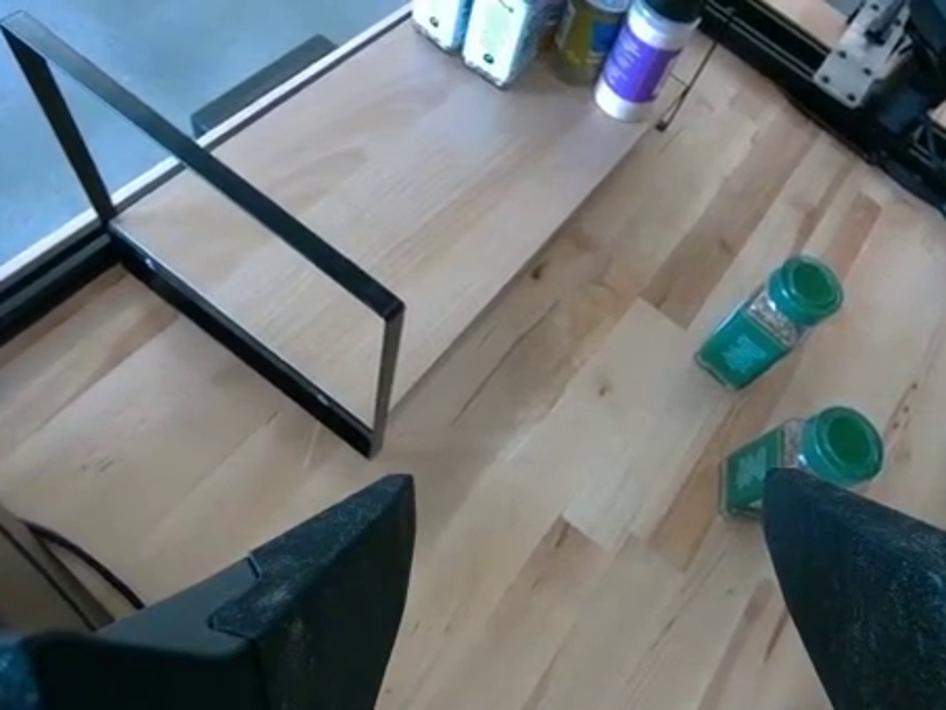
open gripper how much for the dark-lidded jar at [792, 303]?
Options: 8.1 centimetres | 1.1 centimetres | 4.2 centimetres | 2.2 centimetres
4.2 centimetres
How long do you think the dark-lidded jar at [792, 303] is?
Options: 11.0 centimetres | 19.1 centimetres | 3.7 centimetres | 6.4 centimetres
11.0 centimetres
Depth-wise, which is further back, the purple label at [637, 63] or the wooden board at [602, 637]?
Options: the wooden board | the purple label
the purple label
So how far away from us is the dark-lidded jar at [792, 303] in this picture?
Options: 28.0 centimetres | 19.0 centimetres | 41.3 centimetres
41.3 centimetres
